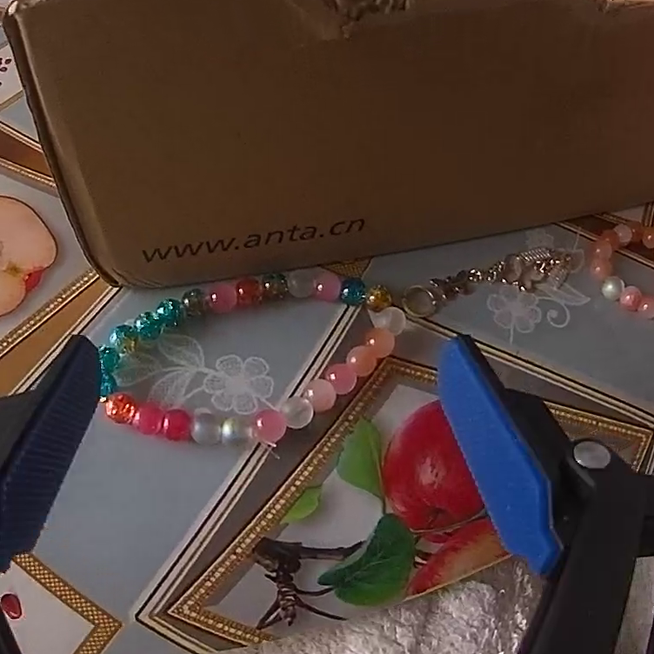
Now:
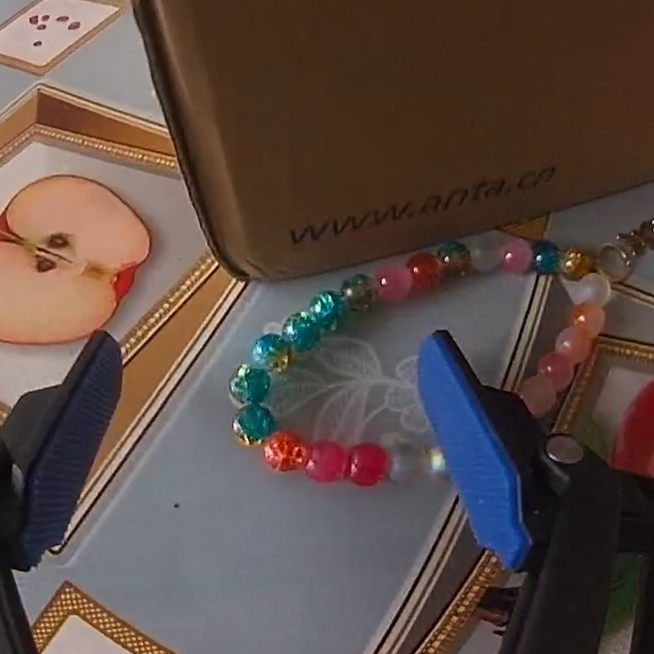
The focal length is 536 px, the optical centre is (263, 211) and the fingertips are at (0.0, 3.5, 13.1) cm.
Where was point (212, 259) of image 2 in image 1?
[95, 269]
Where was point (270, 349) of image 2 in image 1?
[122, 335]
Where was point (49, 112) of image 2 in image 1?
out of view
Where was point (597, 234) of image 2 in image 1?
[411, 277]
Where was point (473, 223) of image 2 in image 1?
[301, 260]
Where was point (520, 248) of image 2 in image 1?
[331, 282]
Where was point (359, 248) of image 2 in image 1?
[203, 270]
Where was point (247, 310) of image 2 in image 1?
[116, 307]
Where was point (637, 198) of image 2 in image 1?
[465, 250]
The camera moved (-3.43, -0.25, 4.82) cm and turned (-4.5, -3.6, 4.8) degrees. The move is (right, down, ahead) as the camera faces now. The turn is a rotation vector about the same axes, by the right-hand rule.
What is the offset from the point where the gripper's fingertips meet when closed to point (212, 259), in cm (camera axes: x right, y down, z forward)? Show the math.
In image 1: (95, 269)
Lens distortion: too large to triangulate
Depth by eye ~ 15.3 cm
Right of the camera = (x - centre x) * depth / focal length = (212 - 263) * 15.3 / 536 = -1.5 cm
Down from the camera = (y - centre y) * depth / focal length = (259 - 211) * 15.3 / 536 = 1.4 cm
Offset = (right, down, depth) - fingertips = (-1.5, 1.4, 15.3) - (0.0, 3.5, 13.1) = (-1.5, -2.1, 2.2) cm
Between the fingers? no
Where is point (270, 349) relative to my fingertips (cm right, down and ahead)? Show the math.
In image 1: (122, 335)
Lens distortion: small
With the camera's turn undone = (122, 335) rotated by (4.5, 3.6, -4.8) degrees = (168, 300)
Disparity in x = 168 - 270 = -102 px
Pixels from centre = 168 - 263 = -95 px
Depth = (focal length * move right - pixels from centre * move ahead) / disparity = (536 * (-3.43) - (-95) * 4.82) / (-102) = (-1838.48 - (-457.9)) / (-102) = -1380.58 / (-102) = 13.5 cm
Right of the camera = (x - centre x) * depth / focal length = (270 - 263) * 13.5 / 536 = 0.2 cm
Down from the camera = (y - centre y) * depth / focal length = (349 - 211) * 13.5 / 536 = 3.5 cm
Offset = (right, down, depth) - fingertips = (0.2, 3.5, 13.5) - (0.0, 3.5, 13.1) = (0.2, 0.0, 0.4) cm
Between the fingers? yes
